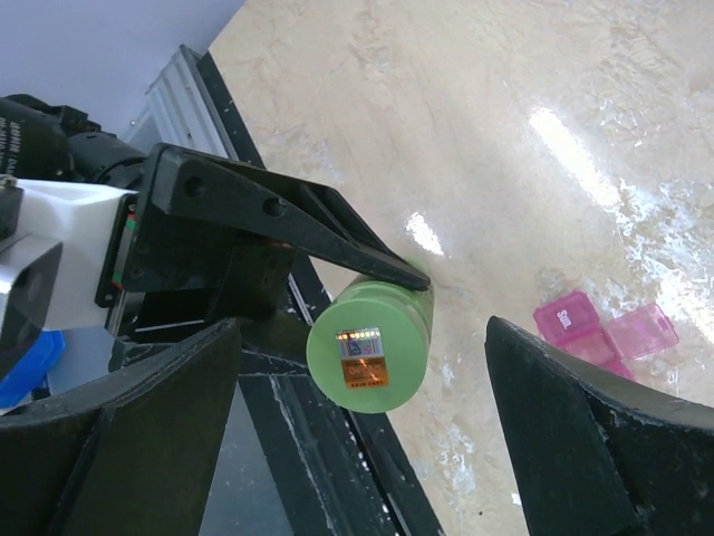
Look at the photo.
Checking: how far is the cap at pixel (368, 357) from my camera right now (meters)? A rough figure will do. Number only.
0.18
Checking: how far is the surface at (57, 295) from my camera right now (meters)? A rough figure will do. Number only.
0.16
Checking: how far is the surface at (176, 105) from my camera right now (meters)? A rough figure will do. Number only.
0.61
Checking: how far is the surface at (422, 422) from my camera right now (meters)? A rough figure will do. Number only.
0.39
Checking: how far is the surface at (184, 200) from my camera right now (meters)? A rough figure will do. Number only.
0.16
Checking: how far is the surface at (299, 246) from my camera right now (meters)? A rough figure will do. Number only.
0.19
